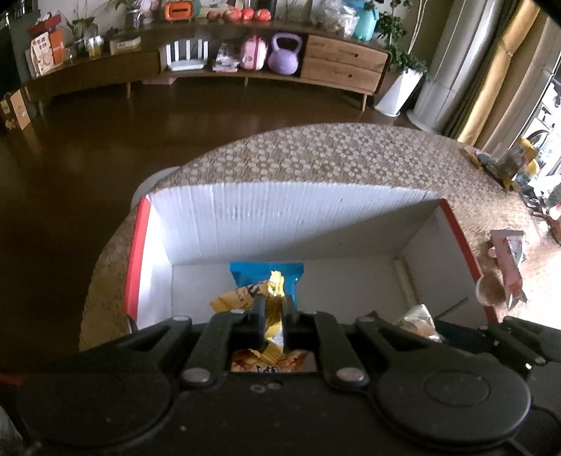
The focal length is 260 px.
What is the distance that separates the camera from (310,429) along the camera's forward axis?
4.0cm

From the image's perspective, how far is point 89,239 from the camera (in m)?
0.805

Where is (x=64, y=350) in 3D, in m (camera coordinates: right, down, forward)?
(-0.685, 0.363, 0.586)

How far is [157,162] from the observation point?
1042 millimetres

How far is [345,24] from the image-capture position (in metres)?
1.052

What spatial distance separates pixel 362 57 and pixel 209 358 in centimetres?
165.4

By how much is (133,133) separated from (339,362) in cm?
143.4

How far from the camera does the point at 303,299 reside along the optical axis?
260 mm

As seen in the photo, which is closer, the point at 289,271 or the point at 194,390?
the point at 194,390

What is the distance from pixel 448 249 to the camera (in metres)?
0.216

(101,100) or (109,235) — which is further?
(101,100)

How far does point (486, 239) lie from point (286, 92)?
1.488 metres

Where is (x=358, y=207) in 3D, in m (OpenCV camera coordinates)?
(0.075, -0.028, 0.227)

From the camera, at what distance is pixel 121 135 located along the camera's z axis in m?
1.125

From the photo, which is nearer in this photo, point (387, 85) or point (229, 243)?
point (229, 243)

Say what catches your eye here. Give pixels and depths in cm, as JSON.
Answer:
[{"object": "floor", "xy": [88, 140], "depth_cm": 108.6}]

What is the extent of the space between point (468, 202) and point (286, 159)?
1.196 feet

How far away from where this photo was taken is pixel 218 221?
0.708 feet
